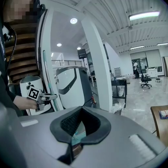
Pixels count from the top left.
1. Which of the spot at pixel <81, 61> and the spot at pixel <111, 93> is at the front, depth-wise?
The spot at pixel <111, 93>
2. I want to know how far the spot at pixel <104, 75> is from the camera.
86 cm
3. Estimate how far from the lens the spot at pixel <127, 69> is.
413 cm
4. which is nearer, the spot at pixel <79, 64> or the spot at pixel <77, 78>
The spot at pixel <77, 78>
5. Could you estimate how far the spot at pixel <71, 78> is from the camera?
88 cm
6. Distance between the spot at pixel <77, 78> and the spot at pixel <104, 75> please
50 cm
